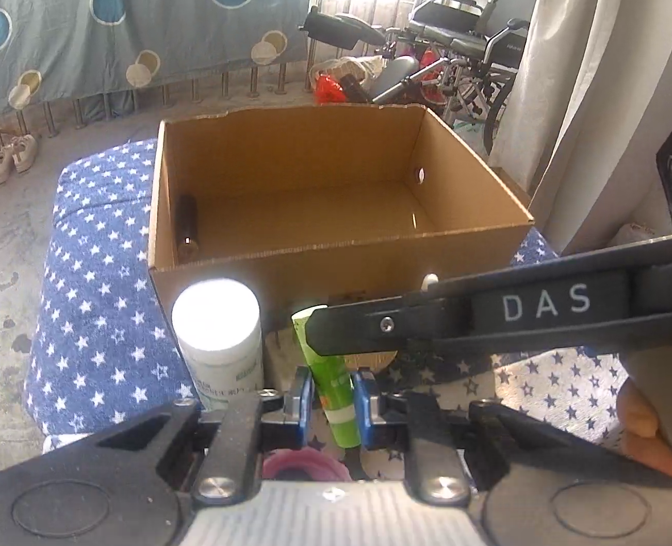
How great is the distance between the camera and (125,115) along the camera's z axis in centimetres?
159.9

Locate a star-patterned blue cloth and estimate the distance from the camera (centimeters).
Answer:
(92, 295), 33.9 centimeters

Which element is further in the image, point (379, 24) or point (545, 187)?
point (379, 24)

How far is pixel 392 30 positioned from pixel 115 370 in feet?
5.53

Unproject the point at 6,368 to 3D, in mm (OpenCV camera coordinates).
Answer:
(-850, 238, 701)

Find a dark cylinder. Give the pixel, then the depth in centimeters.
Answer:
(187, 228), 38.1 centimeters

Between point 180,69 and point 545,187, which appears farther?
point 180,69

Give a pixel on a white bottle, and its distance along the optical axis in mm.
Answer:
[220,336], 215 mm

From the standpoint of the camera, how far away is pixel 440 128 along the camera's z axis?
434mm

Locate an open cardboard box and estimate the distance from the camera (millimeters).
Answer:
(339, 264), 280 millimeters

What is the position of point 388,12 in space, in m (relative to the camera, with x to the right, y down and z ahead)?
(0.287, -1.404, 1.714)

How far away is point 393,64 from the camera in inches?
49.86

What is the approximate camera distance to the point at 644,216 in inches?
50.70

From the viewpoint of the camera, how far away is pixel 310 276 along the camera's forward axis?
11.02 inches

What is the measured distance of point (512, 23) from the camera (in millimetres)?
1097

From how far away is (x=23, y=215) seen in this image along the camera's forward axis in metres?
1.07

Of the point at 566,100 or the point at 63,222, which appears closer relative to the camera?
the point at 63,222

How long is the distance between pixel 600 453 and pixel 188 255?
14.67 inches

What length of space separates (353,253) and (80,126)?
1.92 m

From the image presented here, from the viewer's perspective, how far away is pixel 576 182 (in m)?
1.10

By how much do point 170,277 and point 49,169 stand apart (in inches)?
62.44

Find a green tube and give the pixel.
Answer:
[331,383]
